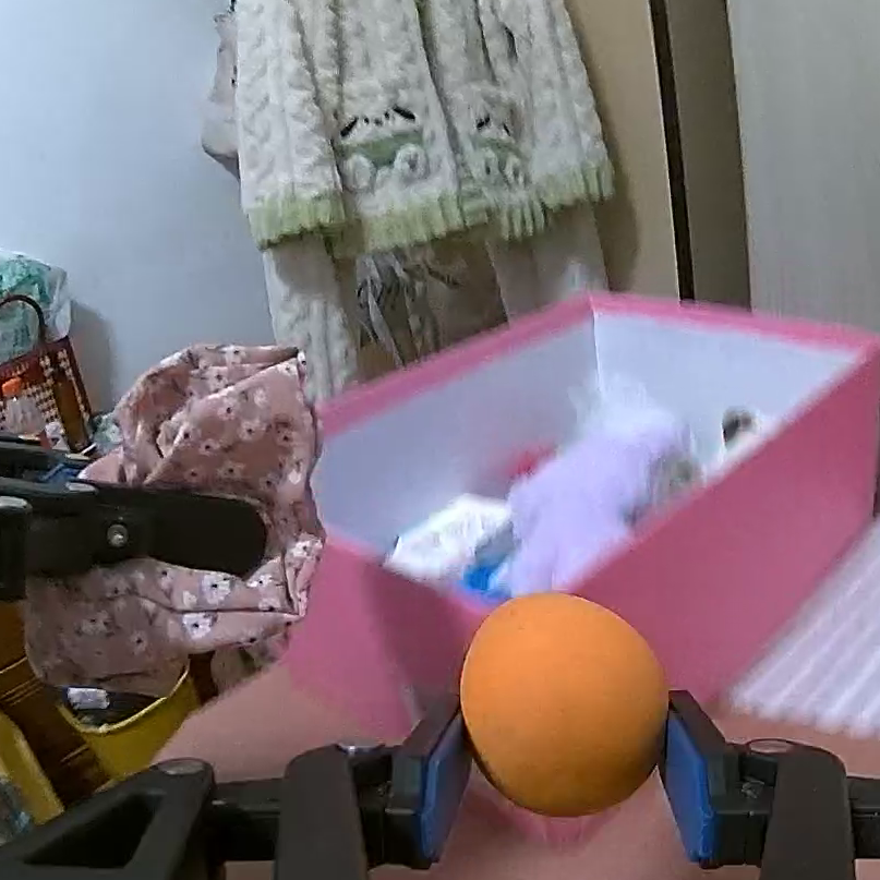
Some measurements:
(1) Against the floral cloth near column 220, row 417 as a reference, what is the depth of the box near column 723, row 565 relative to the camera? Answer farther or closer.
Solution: farther
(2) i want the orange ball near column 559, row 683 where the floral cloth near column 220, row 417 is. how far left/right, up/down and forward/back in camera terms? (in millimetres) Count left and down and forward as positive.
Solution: (+80, -50, +56)
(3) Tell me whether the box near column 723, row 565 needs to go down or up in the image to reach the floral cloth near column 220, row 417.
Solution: up
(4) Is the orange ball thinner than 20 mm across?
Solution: no
